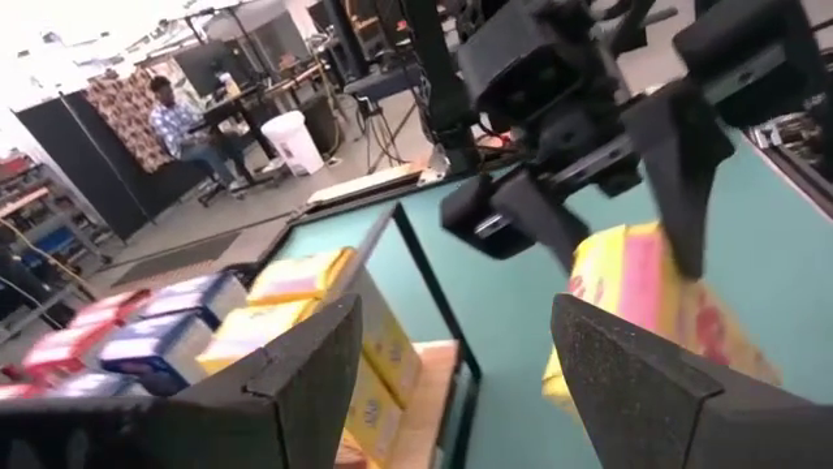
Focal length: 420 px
Someone directly in front of the camera, looking back at it, wants to face the yellow box at (255,325). Should they turn left or right? Right.
Pushing it toward the image centre, which direction does the yellow box at (255,325) go: right or left? Right.
